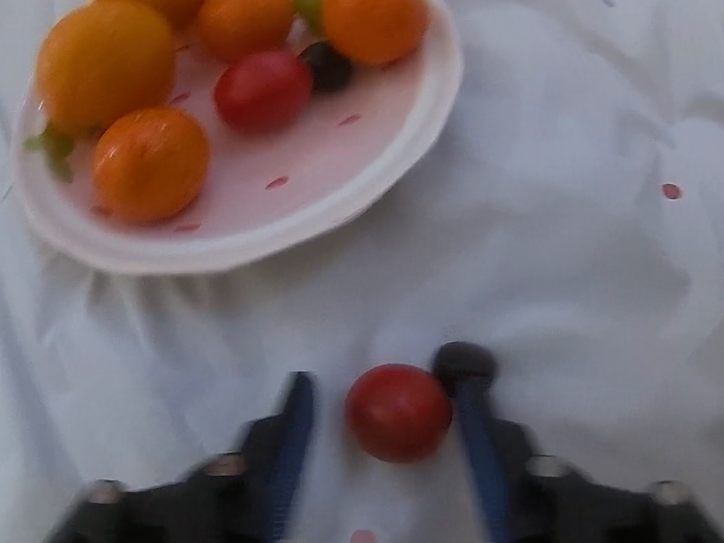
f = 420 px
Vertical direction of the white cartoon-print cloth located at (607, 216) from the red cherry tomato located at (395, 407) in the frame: up
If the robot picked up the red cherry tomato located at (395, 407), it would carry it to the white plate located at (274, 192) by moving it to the left in the frame.
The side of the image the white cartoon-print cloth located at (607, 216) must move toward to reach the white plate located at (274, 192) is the left.
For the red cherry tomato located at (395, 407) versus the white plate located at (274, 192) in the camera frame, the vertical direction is down.
